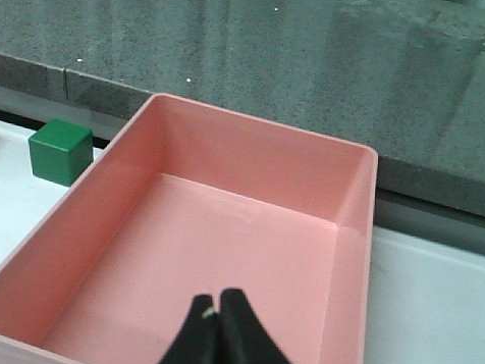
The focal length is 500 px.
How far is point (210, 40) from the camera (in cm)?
68.0
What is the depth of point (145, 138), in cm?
51.9
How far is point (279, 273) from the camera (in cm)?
48.7
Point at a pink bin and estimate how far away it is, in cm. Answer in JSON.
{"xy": [341, 297], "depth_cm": 42.0}
